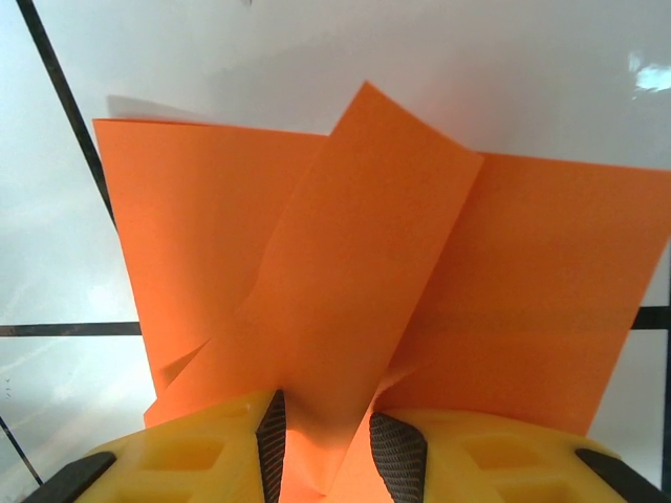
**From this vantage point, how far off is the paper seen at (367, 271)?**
3 inches

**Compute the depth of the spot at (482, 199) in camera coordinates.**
3 inches

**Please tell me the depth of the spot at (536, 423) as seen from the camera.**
3 inches

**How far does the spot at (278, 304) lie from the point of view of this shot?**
3 inches

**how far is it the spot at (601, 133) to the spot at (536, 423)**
2 inches

